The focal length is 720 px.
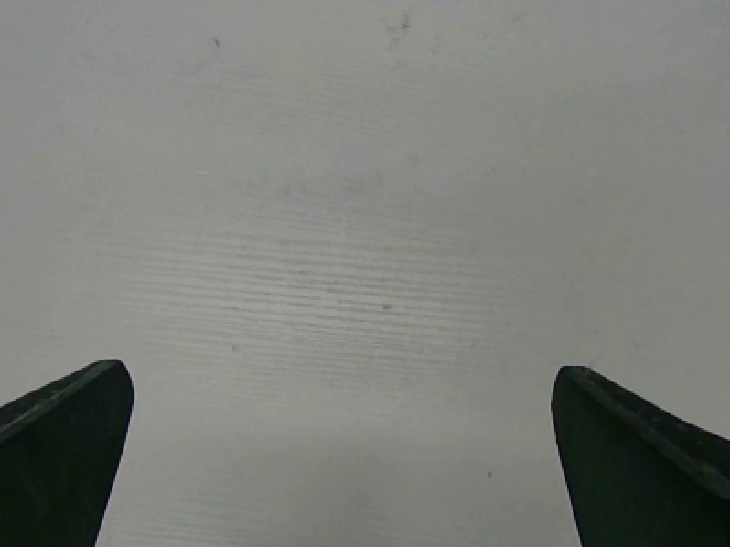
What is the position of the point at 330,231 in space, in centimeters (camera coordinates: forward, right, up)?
(34.3, -1.7, 2.0)

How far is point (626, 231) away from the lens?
347 mm

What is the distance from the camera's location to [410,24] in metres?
0.363

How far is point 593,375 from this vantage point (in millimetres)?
133

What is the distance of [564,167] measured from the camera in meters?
0.352

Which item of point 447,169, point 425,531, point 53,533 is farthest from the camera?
point 447,169

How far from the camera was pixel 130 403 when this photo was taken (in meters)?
0.150

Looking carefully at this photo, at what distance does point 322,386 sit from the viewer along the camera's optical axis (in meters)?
0.332

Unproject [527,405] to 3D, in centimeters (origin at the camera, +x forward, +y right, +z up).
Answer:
(33.3, 7.6, -6.2)

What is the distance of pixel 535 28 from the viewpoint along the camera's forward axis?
366mm

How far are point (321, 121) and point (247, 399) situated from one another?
13.8 centimetres

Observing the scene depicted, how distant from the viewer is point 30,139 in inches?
13.67

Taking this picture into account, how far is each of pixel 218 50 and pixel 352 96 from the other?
0.070m

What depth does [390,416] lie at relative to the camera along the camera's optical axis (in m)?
0.330

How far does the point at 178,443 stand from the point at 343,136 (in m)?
0.165

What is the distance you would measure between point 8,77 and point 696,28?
0.348 metres

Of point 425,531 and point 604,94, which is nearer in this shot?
point 425,531

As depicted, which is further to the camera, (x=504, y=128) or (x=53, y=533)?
(x=504, y=128)

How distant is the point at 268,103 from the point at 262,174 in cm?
3.6

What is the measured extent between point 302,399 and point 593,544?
0.723 feet

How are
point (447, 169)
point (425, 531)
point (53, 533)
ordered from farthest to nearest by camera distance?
1. point (447, 169)
2. point (425, 531)
3. point (53, 533)

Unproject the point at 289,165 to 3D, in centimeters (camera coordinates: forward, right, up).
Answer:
(34.8, -3.6, 5.2)
